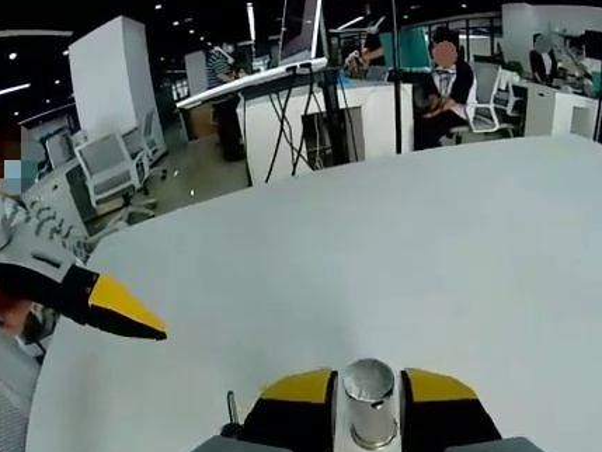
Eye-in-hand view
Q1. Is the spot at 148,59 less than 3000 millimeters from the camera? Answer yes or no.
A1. No.

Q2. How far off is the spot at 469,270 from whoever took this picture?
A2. 22.0 centimeters, roughly.

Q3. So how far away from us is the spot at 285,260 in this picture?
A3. 28.3 centimeters.

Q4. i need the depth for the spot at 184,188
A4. Its depth is about 289.3 centimeters.

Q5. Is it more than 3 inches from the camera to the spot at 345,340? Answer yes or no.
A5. Yes.

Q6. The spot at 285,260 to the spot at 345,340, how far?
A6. About 11.3 centimeters.

